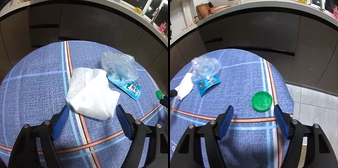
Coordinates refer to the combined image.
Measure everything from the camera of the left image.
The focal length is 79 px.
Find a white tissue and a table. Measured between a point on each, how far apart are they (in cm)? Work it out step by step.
White tissue: at (92, 93), depth ≈ 14.1 cm
Table: at (30, 90), depth ≈ 12.5 cm
Gap in the image plane ≈ 12.8 cm
Depth gap = 14.1 − 12.5 = 1.6 cm
Total distance = √(gap in the image plane² + depth gap²) = √(12.8² + 1.6²) = 12.9 cm
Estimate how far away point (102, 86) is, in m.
0.154
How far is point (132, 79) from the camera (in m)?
0.197
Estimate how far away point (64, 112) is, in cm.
10.3
